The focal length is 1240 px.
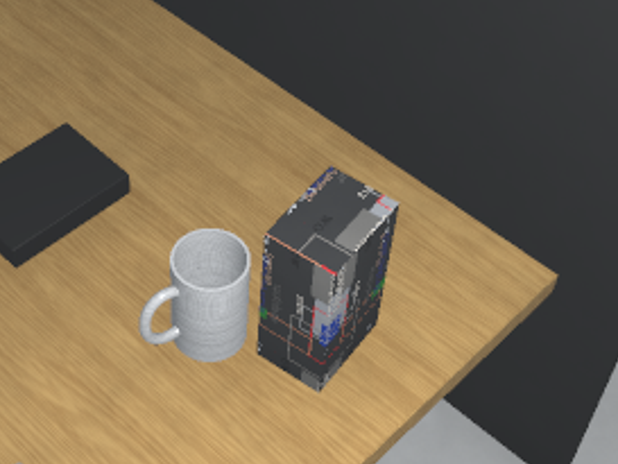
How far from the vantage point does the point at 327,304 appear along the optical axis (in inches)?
38.91

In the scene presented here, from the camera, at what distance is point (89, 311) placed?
1.122 meters

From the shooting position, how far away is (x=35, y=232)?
3.741 feet

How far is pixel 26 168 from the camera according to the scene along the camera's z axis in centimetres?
119.0

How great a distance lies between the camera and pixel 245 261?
1.055 m

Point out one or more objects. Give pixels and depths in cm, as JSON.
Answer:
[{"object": "mug", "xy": [204, 311], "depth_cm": 103.8}, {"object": "box", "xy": [324, 277], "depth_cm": 96.6}]

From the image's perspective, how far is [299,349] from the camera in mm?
1057

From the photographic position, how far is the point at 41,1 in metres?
1.392

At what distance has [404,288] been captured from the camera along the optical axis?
1.165 meters
